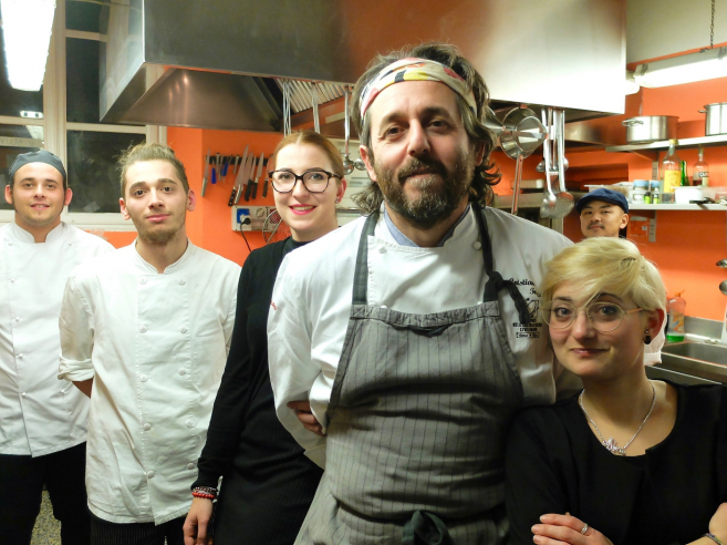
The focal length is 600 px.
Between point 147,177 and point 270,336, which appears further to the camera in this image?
point 147,177

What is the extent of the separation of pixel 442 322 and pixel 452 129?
1.17 ft

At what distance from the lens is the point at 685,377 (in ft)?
11.0

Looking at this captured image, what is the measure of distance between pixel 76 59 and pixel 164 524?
158 inches

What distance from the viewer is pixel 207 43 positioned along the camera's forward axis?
1.58 meters

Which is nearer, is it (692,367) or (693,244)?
(692,367)

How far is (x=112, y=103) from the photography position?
2.22 meters

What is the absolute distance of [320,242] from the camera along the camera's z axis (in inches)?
48.6

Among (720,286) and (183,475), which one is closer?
(183,475)

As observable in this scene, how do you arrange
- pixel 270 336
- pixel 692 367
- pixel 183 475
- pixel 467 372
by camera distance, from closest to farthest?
pixel 467 372 < pixel 270 336 < pixel 183 475 < pixel 692 367

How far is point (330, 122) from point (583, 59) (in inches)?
44.3

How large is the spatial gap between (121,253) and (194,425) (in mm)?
558

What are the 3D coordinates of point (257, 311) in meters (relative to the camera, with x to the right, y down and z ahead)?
(-0.26, 0.10, 1.47)

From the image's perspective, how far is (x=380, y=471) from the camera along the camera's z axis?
105cm

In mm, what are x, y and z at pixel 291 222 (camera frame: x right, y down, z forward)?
(-188, -132, 1570)

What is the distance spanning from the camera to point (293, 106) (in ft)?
9.35

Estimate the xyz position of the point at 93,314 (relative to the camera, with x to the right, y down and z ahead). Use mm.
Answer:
(-775, 119, 1744)

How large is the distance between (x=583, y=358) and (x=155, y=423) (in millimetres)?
1155

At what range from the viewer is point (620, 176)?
5.27 meters

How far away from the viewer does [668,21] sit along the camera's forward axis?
172 inches

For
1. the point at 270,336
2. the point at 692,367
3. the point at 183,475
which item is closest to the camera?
the point at 270,336

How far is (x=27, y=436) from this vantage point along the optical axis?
2145mm

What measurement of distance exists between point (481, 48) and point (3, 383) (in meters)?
2.08
